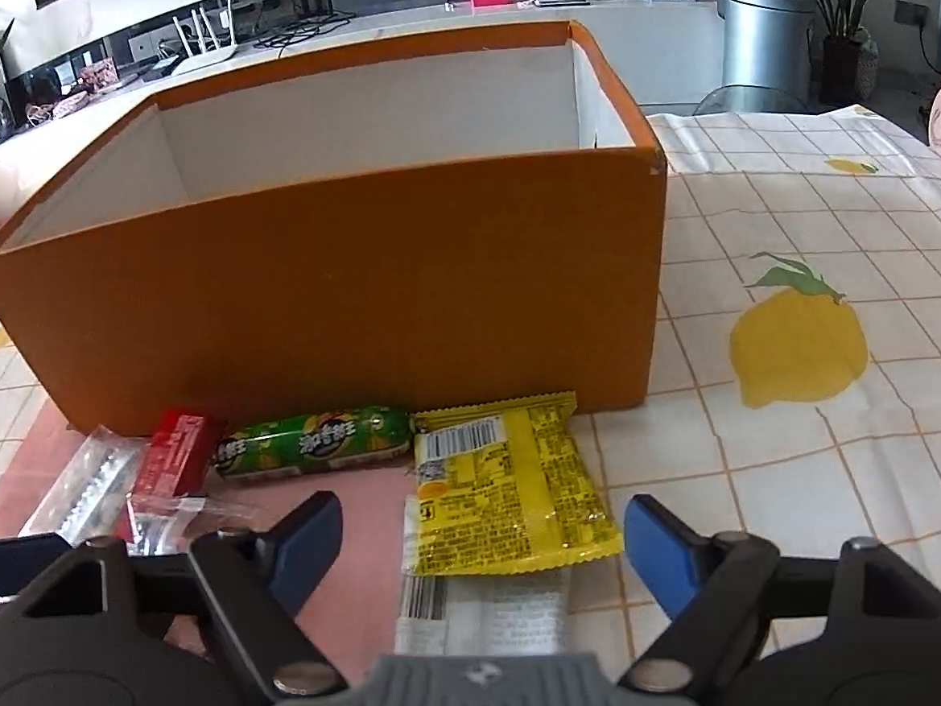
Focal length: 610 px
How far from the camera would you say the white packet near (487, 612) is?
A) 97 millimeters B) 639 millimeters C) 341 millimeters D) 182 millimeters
D
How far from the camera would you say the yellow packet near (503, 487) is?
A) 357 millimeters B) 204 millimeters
B
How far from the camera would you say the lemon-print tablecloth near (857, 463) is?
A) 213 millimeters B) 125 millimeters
A
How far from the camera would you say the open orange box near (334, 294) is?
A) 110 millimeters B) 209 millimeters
B
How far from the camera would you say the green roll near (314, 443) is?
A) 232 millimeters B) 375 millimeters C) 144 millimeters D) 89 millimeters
A
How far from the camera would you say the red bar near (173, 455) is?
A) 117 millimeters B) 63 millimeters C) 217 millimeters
C
